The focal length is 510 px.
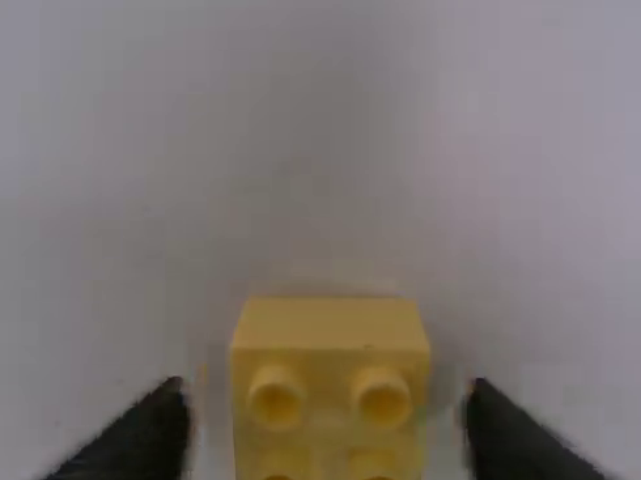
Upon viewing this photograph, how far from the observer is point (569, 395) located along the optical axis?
0.106m

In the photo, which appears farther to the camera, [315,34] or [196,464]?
[196,464]

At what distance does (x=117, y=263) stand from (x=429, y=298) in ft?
0.197

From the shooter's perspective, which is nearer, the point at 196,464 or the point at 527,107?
the point at 527,107

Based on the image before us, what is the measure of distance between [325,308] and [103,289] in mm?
43

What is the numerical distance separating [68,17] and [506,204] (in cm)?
8.3

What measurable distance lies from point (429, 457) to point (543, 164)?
65 millimetres

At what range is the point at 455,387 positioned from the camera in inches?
4.14

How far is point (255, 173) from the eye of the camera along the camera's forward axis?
0.091 m

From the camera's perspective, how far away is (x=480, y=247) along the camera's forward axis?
9.6cm

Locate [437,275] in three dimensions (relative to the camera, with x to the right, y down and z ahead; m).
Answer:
(0.022, 0.007, 0.098)

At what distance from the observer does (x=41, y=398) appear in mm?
106

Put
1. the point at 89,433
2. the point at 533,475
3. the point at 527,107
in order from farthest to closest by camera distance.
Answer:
the point at 89,433 > the point at 527,107 > the point at 533,475

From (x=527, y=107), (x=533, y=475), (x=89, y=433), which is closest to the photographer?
(x=533, y=475)

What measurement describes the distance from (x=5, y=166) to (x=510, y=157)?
9.1 cm

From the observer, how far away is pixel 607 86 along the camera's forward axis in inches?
3.41

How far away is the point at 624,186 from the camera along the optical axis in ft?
0.302

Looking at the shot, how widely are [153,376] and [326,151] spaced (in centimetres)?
5.7

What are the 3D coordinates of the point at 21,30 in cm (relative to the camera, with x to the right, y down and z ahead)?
(-5.0, -3.5, 8.4)

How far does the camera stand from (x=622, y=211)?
94mm

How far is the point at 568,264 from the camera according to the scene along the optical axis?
0.097 meters

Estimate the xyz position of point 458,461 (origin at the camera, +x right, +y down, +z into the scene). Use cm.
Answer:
(3.0, 4.8, 11.1)

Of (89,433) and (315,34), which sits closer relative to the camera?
(315,34)
